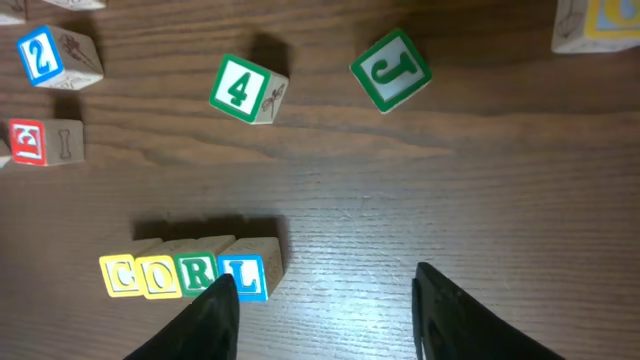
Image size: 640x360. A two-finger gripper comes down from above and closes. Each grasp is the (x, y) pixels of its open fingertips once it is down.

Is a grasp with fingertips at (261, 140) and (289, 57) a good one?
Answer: Yes

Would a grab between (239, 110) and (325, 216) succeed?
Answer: No

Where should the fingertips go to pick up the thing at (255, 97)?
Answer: [[202, 73], [314, 113]]

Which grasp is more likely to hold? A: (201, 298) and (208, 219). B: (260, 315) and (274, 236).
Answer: A

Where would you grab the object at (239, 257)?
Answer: [[187, 224], [200, 296]]

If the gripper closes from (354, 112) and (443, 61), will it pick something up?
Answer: Yes

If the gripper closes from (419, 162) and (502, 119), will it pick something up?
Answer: No

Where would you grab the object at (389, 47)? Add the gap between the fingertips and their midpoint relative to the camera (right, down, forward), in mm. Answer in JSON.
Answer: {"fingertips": [[351, 104], [434, 47]], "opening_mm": 53, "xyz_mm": [41, -56, 179]}

